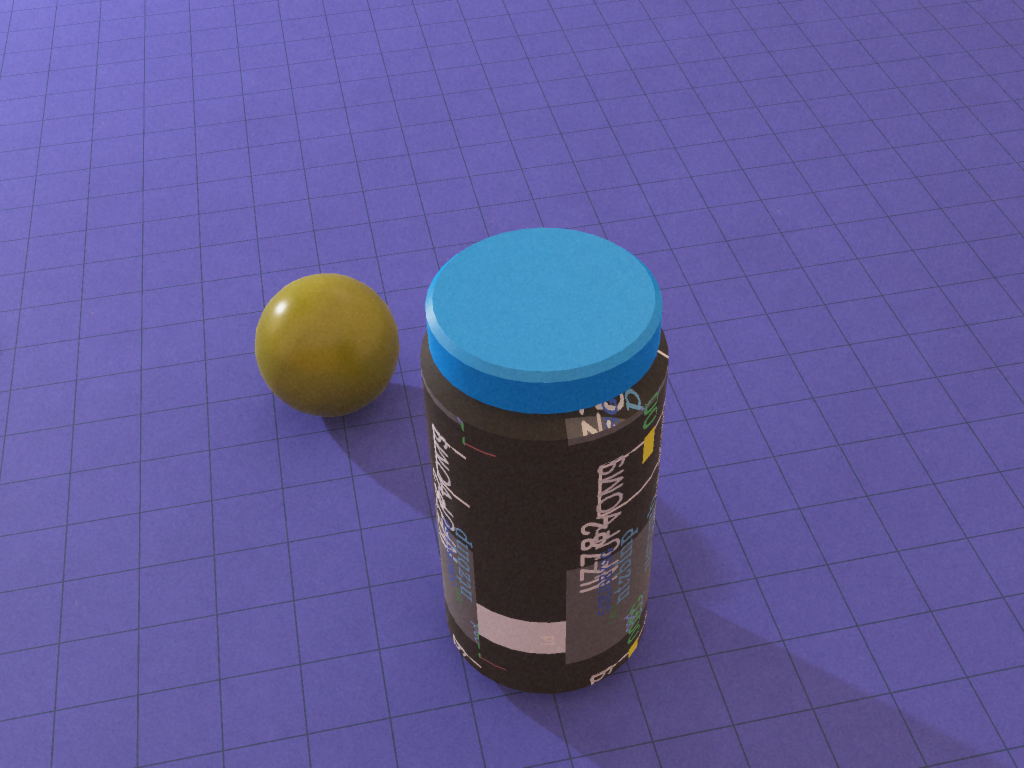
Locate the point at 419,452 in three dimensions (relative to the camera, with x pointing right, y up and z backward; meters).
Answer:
(-0.036, -0.027, -0.486)

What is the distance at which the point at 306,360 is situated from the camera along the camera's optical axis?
0.462 metres

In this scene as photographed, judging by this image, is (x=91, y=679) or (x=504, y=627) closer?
(x=504, y=627)

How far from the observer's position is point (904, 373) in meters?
0.511

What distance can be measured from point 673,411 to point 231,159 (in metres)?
0.281

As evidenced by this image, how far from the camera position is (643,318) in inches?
12.59

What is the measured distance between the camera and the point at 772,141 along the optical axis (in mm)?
637

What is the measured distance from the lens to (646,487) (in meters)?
0.353

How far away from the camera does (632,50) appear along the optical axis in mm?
707

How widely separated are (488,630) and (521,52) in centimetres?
42.0

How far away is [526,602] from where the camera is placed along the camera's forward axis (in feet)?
1.201

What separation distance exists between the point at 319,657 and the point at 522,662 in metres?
0.075

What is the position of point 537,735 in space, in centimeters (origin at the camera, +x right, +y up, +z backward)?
(0.8, -11.2, -39.5)

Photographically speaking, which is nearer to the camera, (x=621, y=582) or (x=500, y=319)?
(x=500, y=319)

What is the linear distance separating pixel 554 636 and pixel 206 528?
153 mm

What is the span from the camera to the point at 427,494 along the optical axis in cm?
47.0

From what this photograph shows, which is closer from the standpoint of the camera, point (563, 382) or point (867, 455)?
point (563, 382)
